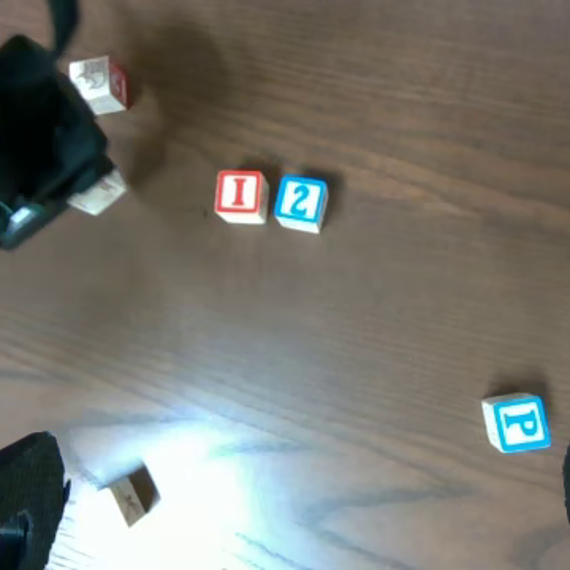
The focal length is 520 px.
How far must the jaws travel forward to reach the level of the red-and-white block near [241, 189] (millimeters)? 270 mm in the pointing direction.
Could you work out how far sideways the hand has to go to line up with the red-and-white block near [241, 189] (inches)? 1.8 in left, more or less.
